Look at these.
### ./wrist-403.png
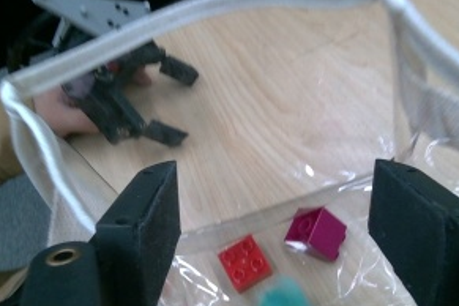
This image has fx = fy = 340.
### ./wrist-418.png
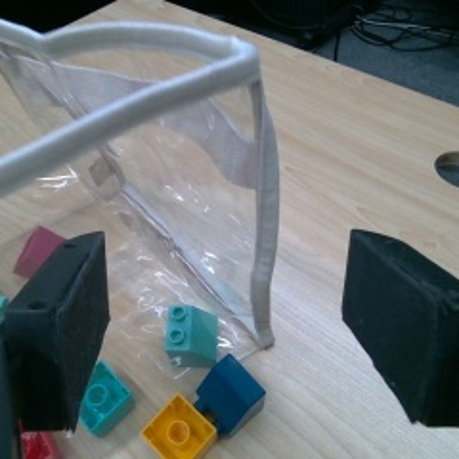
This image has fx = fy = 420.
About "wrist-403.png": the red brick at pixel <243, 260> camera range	26.4 cm
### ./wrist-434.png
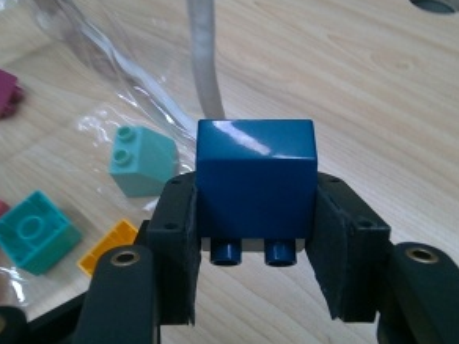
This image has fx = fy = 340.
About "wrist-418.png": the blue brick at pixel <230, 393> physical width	3.5 cm
